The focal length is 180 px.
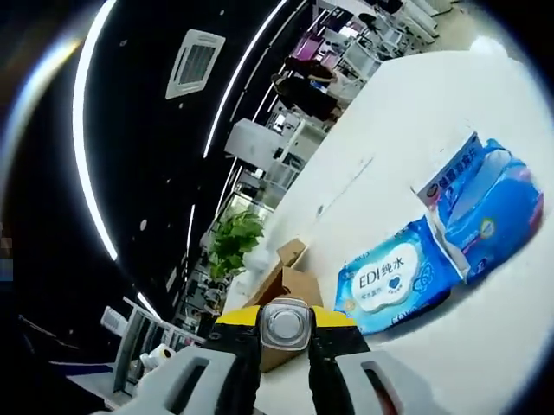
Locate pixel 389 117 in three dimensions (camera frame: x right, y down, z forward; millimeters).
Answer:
(293, -295, 390)

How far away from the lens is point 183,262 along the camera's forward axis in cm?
475.4

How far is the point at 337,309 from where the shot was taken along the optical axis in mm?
234

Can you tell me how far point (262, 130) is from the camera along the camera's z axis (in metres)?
5.035

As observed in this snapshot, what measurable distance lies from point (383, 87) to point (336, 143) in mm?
338

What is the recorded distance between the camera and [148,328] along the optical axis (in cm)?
218.5

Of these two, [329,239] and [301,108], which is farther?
[301,108]

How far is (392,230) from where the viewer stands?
0.265 metres

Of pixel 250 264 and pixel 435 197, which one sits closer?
pixel 435 197

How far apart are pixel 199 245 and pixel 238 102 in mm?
4369

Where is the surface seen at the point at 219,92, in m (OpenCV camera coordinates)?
(-1.266, -2.498, 2.687)

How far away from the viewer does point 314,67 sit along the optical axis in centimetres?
190.0

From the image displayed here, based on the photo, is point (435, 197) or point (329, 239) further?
point (329, 239)

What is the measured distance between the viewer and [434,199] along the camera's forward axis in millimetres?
164

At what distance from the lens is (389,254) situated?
212mm

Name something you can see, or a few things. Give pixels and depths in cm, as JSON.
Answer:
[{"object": "small silver-capped bottle", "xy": [285, 322], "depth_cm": 8.7}]

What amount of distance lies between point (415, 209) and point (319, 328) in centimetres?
25.3

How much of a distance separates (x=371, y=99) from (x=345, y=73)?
115.00 inches
